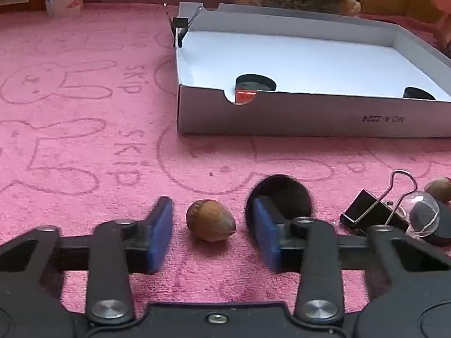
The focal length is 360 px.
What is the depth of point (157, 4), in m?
0.527
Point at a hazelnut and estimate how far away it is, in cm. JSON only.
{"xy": [210, 220], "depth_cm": 15.9}
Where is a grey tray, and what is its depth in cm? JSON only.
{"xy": [338, 119], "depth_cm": 24.1}
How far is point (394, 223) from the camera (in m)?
0.166
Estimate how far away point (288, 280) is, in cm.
14.9
